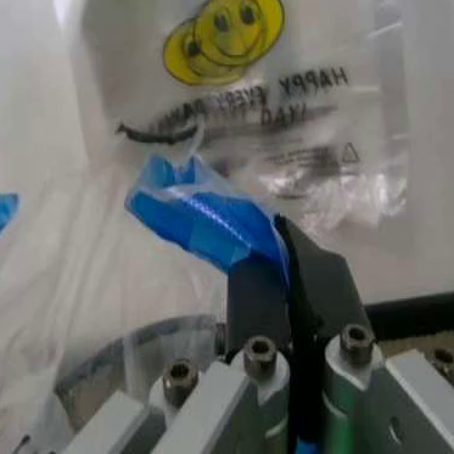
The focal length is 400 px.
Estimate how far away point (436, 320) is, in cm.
54.2
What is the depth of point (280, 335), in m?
0.10
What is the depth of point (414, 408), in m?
0.07
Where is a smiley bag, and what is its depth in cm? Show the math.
Position in the image: (253, 60)
Edges: (77, 89), (404, 89)
Apparent size = 404 - 77 = 327 px
Physical size ≈ 31.2 cm
Distance from the camera = focal length · physical size / apparent size = 400 · 31.2 / 327 = 38.2 cm
